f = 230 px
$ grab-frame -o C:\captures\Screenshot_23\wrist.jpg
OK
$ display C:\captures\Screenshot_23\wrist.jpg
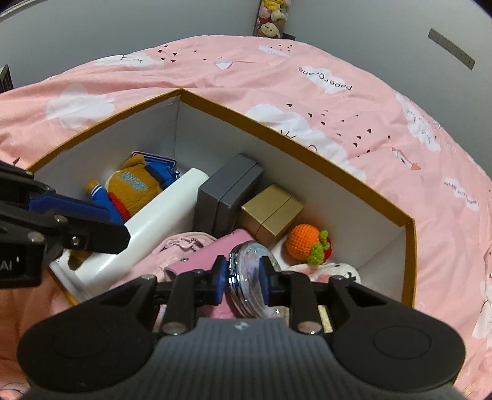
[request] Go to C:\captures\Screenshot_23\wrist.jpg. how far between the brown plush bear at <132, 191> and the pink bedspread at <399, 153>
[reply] 50.4 centimetres.
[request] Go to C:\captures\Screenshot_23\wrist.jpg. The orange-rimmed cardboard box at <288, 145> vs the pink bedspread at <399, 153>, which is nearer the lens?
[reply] The orange-rimmed cardboard box.
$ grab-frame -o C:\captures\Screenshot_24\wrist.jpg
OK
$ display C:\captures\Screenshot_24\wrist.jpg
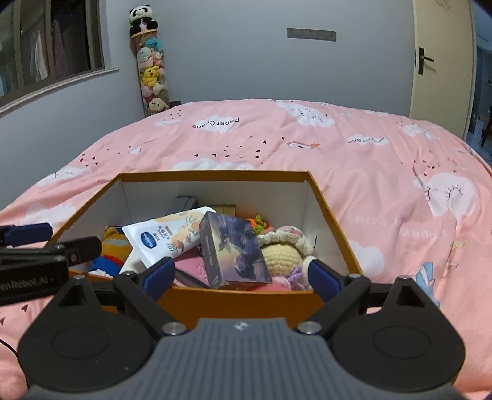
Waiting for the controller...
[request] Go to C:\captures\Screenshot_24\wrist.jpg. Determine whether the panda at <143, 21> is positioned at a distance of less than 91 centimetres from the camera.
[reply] No.
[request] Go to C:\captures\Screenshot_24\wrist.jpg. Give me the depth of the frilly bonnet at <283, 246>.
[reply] 24.3 centimetres.
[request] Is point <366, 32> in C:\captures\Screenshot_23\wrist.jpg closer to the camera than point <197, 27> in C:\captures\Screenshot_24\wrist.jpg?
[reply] Yes.
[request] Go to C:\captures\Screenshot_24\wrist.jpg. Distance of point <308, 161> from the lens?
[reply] 44.7 centimetres.
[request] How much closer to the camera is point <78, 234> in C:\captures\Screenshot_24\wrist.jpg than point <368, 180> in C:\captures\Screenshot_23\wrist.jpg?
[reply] 9.2 centimetres.
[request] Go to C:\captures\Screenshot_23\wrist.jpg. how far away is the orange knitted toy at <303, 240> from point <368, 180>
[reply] 17.7 centimetres.
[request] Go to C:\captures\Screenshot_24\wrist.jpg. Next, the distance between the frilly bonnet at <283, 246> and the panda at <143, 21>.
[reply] 239.9 centimetres.
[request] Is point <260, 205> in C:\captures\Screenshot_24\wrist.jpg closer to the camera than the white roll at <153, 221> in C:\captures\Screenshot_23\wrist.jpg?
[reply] No.
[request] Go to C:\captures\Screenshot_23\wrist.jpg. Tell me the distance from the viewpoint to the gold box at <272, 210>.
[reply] 22.6 centimetres.
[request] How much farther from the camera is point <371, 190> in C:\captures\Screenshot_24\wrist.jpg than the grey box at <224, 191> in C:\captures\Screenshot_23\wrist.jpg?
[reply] 13.6 centimetres.
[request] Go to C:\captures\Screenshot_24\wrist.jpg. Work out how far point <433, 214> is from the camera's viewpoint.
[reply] 31.3 centimetres.
